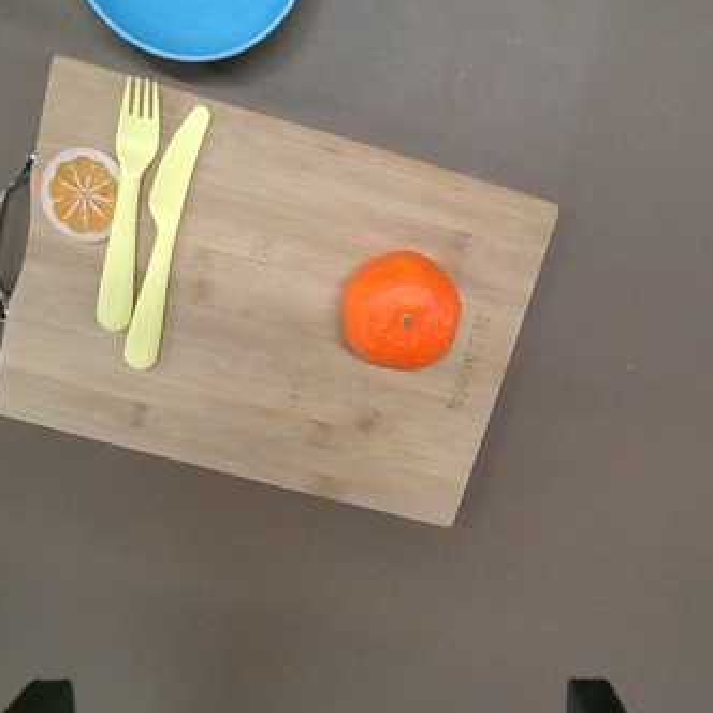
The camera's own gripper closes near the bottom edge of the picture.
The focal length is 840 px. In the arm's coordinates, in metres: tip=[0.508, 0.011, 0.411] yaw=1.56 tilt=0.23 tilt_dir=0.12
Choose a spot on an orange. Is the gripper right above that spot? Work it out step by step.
Orange: at (400, 310)
Where the gripper would land: (340, 289)
Gap right in the image ≈ 0.036 m
Gap up in the image ≈ -0.001 m
Image right, in the arm's axes = (cos(yaw), sin(yaw)) = (cos(1.56), sin(1.56)) = (0.011, 1.000)
Image up, in the arm's axes = (-sin(yaw), cos(yaw)) = (-1.000, 0.011)
Move = gap right × image right + gap up × image up = 0.036 × (0.011, 1.000) + (-0.001) × (-1.000, 0.011) = (0.001, 0.036) m
Goal = tip + move = (0.508, 0.011) + (0.001, 0.036) = (0.509, 0.047) m
Distance to move = √(0.001² + 0.036²) = 0.036 m
Lined up (within 0.02 m)? 0.036 ≥ 0.02, so no
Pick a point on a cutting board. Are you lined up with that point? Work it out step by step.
Cutting board: at (256, 394)
Where the gripper would land: (340, 289)
Gap right in the image ≈ -0.059 m
Gap up in the image ≈ -0.071 m
Image right, in the arm's axes = (cos(yaw), sin(yaw)) = (cos(1.56), sin(1.56)) = (0.011, 1.000)
Image up, in the arm's axes = (-sin(yaw), cos(yaw)) = (-1.000, 0.011)
Move = gap right × image right + gap up × image up = -0.059 × (0.011, 1.000) + (-0.071) × (-1.000, 0.011) = (0.070, -0.060) m
Goal = tip + move = (0.508, 0.011) + (0.070, -0.060) = (0.578, -0.049) m
Distance to move = √(0.070² + (-0.060)²) = 0.092 m
Lined up (within 0.02 m)? 0.092 ≥ 0.02, so no
